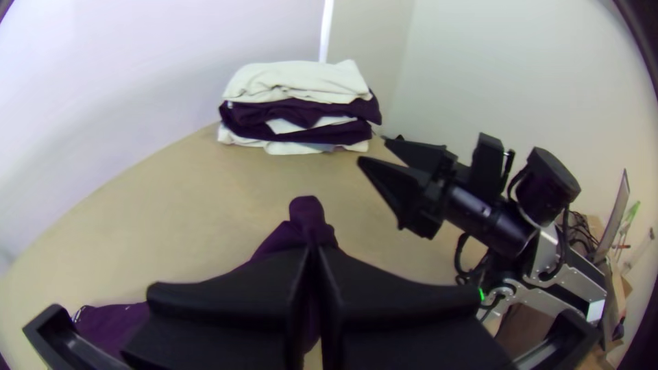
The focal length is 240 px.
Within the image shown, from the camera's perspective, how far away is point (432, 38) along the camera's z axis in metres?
1.16

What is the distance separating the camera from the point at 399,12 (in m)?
1.05

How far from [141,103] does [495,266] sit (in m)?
0.74

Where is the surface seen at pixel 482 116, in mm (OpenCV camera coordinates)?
(1072, -464, 1161)

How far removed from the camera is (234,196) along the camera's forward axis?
40.2 centimetres

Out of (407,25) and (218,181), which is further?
(407,25)

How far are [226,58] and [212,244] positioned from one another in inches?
20.54

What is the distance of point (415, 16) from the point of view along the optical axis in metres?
1.16

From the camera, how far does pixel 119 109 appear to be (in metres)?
0.40

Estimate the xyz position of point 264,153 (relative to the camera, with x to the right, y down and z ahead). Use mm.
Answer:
(-102, -76, 490)

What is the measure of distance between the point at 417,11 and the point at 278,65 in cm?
136.3

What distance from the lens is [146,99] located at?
1.478 ft

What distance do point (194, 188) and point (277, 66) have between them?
31.2cm

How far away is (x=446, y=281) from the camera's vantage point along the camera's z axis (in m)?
0.32

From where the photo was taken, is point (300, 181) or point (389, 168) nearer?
point (389, 168)

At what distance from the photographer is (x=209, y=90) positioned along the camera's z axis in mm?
587

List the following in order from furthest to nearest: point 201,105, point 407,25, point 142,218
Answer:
point 407,25 → point 201,105 → point 142,218

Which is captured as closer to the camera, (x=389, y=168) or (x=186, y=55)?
(x=389, y=168)

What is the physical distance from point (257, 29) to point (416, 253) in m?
0.71

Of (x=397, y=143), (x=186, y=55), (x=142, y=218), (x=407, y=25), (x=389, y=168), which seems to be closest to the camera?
(x=389, y=168)

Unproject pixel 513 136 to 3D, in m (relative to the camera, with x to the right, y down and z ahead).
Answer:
(1.227, -0.324, 1.032)

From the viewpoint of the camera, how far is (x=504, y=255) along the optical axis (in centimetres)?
18.8

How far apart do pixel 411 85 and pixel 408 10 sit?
0.55 m
